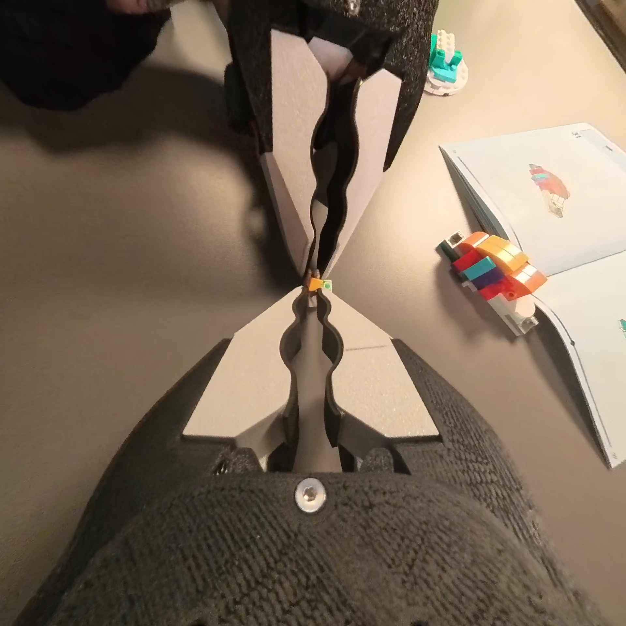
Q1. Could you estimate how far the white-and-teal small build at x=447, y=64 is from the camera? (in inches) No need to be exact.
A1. 9 inches.

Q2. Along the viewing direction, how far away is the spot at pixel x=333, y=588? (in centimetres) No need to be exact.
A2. 4 centimetres.

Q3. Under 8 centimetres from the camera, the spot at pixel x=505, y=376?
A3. No.

